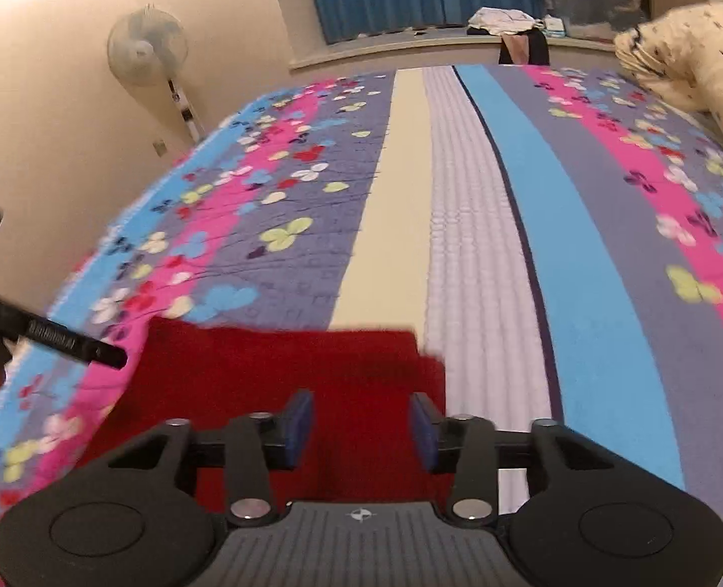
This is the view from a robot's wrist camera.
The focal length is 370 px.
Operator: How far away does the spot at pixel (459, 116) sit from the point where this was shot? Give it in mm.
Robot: 724
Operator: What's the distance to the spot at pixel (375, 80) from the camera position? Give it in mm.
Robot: 1108
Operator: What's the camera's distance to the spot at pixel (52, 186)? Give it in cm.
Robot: 112.3
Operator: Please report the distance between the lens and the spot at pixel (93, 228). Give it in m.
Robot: 1.360
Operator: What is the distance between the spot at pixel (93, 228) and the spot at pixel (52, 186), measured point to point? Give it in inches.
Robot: 11.6
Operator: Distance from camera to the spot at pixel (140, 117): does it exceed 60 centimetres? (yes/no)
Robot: yes
